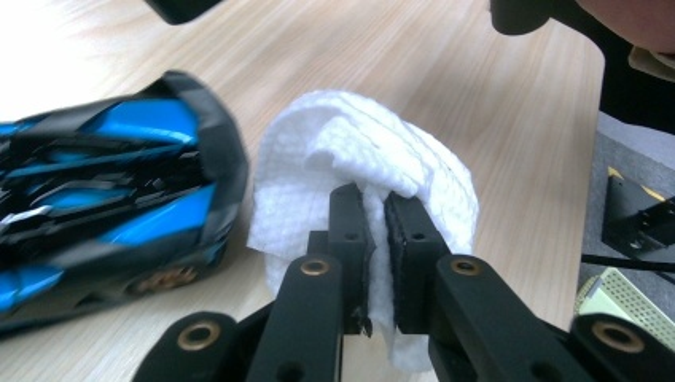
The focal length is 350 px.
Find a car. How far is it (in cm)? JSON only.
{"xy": [112, 198], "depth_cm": 10.0}
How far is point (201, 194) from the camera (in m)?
0.11
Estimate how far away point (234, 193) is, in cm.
10.7
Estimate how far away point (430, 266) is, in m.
0.07
